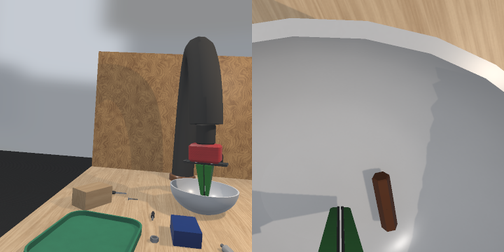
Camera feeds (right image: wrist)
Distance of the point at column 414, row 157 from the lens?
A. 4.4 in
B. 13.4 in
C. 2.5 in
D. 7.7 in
A. 4.4 in
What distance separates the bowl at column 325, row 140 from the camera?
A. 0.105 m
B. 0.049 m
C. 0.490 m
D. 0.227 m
A. 0.105 m
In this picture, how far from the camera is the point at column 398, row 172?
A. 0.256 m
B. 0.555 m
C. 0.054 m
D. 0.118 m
D. 0.118 m
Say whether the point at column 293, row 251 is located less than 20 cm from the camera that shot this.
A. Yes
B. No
A. Yes
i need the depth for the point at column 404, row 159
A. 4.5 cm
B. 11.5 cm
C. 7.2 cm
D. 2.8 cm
B. 11.5 cm
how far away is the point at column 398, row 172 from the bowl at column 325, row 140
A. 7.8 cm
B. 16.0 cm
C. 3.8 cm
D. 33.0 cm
C. 3.8 cm
